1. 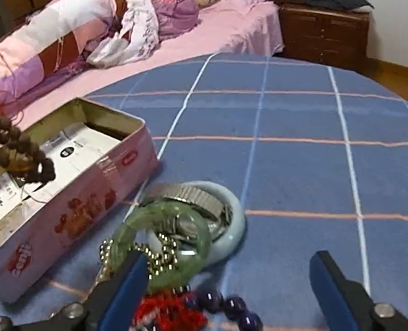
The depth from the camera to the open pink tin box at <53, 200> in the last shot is 17.9 centimetres.
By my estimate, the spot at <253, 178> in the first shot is 23.5 centimetres from the camera.
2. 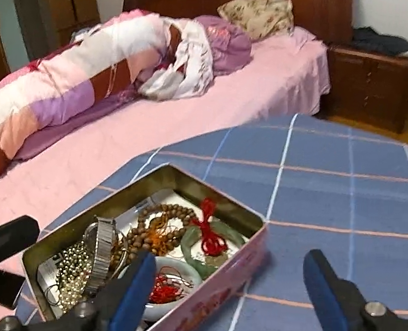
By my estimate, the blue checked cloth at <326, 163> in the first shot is 23.1 centimetres from the camera.
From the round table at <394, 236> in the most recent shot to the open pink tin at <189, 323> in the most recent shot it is 21.8 centimetres.
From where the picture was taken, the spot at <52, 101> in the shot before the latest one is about 82.2 centimetres away.
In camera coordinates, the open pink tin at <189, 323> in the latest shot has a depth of 18.9 centimetres.
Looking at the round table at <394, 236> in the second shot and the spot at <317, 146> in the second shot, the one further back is the spot at <317, 146> in the second shot.
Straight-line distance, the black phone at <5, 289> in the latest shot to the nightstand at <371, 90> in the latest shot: 180.1 centimetres.
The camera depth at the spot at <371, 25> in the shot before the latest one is 150.8 centimetres.
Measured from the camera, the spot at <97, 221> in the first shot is 21.9 centimetres away.
